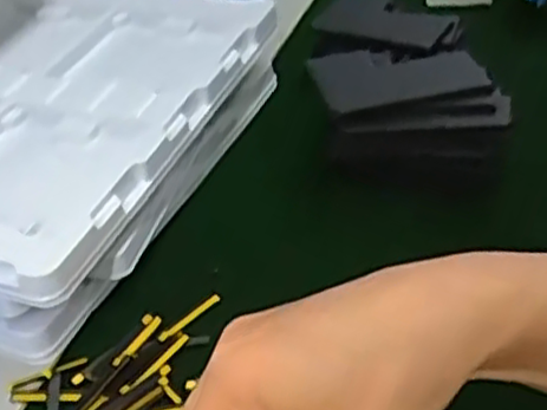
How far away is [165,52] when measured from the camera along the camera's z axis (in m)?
0.505

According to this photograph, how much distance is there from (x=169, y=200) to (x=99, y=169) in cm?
5.5

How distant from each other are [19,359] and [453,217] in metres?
0.246

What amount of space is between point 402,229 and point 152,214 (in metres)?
0.143

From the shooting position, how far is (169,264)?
49.6 cm

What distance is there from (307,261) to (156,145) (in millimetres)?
120

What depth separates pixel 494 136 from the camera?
427 mm

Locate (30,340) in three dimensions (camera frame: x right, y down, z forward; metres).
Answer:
(-0.117, 0.065, 0.373)

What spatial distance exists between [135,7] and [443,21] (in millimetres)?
219

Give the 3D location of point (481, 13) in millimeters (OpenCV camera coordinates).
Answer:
(161, -149, 633)

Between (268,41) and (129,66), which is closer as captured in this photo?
(129,66)

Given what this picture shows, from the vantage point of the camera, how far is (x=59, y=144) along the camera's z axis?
1.422 feet

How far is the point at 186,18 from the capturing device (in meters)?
0.542

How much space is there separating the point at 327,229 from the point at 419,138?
7.7 centimetres

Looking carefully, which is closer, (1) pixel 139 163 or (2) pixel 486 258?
(2) pixel 486 258

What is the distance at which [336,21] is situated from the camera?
1.967ft

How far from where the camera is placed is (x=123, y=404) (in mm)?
349

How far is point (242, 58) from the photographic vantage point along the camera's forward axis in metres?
0.508

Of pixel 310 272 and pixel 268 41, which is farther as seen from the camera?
pixel 268 41

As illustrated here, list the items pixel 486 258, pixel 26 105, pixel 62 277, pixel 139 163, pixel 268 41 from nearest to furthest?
1. pixel 486 258
2. pixel 62 277
3. pixel 139 163
4. pixel 26 105
5. pixel 268 41

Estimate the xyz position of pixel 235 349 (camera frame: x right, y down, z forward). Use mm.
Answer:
(-13, 47, 257)

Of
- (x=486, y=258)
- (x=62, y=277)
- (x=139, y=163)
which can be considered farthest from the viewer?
(x=139, y=163)

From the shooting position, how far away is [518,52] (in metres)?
0.569
